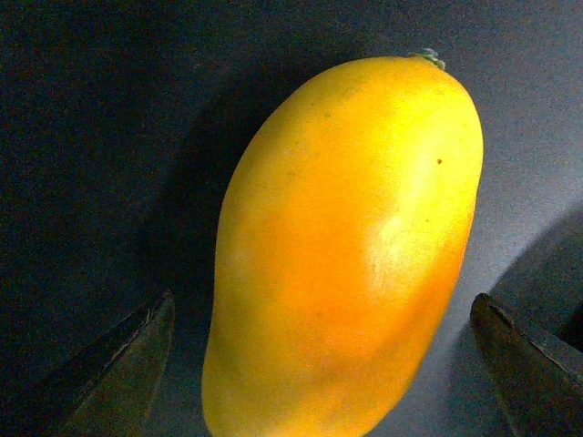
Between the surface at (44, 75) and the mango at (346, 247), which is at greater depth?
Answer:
the surface at (44, 75)
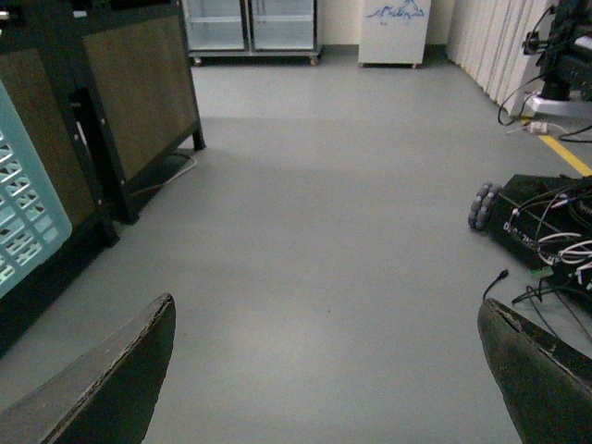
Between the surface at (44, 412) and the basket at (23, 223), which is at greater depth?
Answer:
the basket at (23, 223)
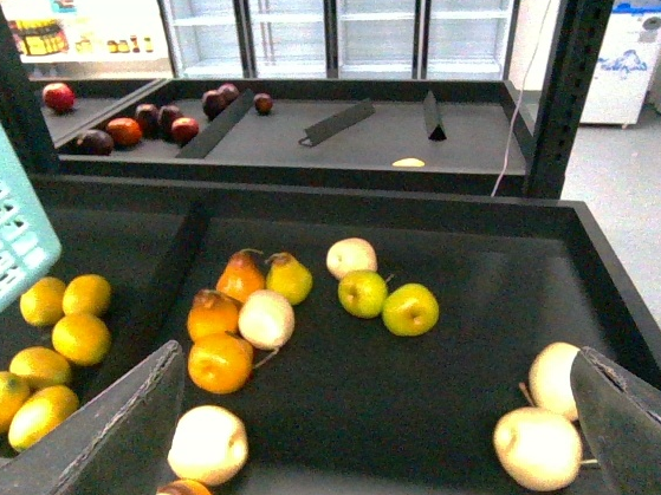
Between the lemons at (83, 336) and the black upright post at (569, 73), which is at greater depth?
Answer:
the black upright post
